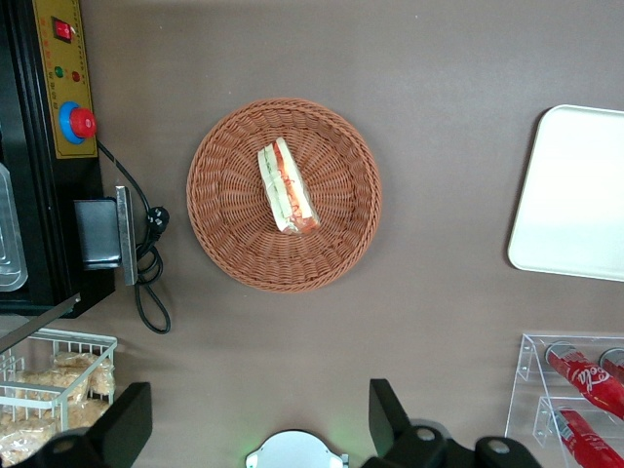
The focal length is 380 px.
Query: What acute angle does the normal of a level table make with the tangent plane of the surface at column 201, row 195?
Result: 41 degrees
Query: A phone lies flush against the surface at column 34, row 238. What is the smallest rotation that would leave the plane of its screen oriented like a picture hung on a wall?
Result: 82 degrees
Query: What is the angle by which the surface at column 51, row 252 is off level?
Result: 59 degrees
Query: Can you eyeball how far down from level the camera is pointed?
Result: 78 degrees
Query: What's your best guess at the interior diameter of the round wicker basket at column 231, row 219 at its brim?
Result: 10.8 inches
